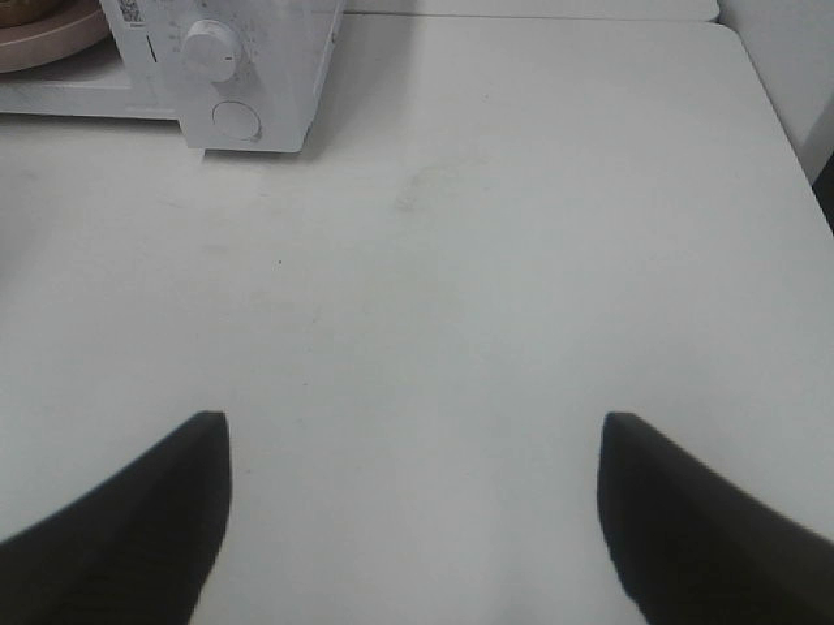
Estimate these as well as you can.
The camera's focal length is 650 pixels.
horizontal and vertical end effector correction for the microwave at (236, 70) (m; use signs: + is right and down) = [-0.118, -0.050]
remaining stroke from the gripper tips to the microwave at (236, 70) (m) = 0.381
the power knob at (213, 51) distance from viewpoint (m) = 0.432
the power knob at (213, 51) vert. offset from the gripper's centerline, wrist cam (m; use signs: + is down) = -0.063
